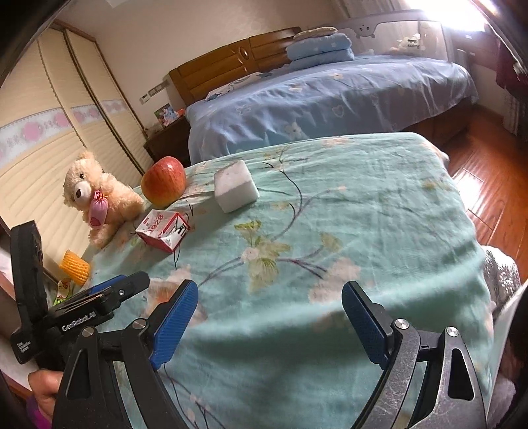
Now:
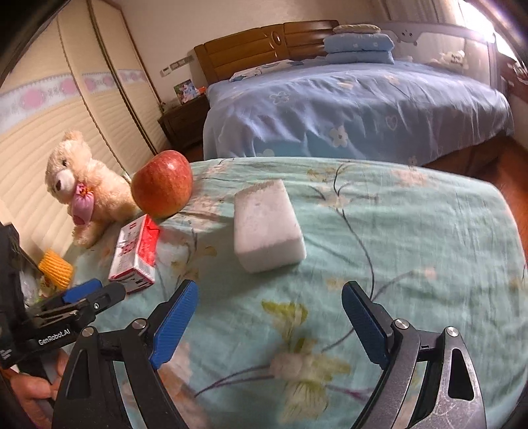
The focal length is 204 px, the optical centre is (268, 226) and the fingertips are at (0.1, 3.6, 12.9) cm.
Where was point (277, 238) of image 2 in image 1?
[238, 184]
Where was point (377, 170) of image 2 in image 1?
[310, 143]
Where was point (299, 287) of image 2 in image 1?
[256, 213]
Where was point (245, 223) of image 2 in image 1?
[220, 184]
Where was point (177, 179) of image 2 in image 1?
[175, 174]
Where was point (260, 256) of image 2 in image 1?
[230, 197]
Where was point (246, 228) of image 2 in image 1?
[220, 185]
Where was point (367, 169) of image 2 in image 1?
[304, 144]
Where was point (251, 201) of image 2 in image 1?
[224, 173]
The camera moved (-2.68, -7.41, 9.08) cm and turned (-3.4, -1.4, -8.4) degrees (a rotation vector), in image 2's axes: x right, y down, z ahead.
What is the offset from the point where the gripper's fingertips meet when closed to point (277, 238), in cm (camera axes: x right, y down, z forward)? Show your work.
Same point in image 1: (238, 184)
Lens distortion: small
With the camera's turn undone = (238, 184) rotated by (3.4, 1.4, 8.4) degrees = (250, 168)
Parallax in y = 168 - 238 = -70 px
Pixels from centre = 168 - 226 = -58 px
Depth = (focal length * move down - pixels from centre * move ahead) / parallax = (204 * (-7.41) - (-58) * 9.08) / (-70) = (-1511.64 - (-526.64)) / (-70) = -985 / (-70) = 14.1 cm
Right of the camera = (x - centre x) * depth / focal length = (277 - 268) * 14.1 / 204 = 0.6 cm
Down from the camera = (y - centre y) * depth / focal length = (238 - 226) * 14.1 / 204 = 0.8 cm
Offset = (right, down, depth) - fingertips = (0.6, 0.8, 14.1) - (0.1, 3.6, 12.9) = (0.5, -2.8, 1.2) cm
Would the fingertips close on that exact spot? no
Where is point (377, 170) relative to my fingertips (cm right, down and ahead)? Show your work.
Same point in image 1: (310, 143)
Lens distortion: too large to triangulate
Depth by eye ~ 19.5 cm
Right of the camera ~ 12.0 cm
Down from the camera ~ -6.2 cm
Offset = (right, down, depth) - fingertips = (12.0, -6.2, 19.5) - (0.1, 3.6, 12.9) = (11.9, -9.8, 6.6) cm
Would the fingertips close on that exact spot? no
